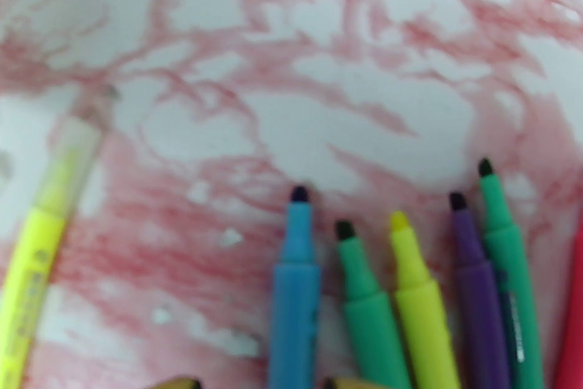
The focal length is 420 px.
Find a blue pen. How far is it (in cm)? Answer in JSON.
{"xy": [293, 342], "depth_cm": 12.1}
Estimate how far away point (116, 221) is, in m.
0.143
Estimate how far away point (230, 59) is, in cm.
15.3
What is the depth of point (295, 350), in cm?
12.0
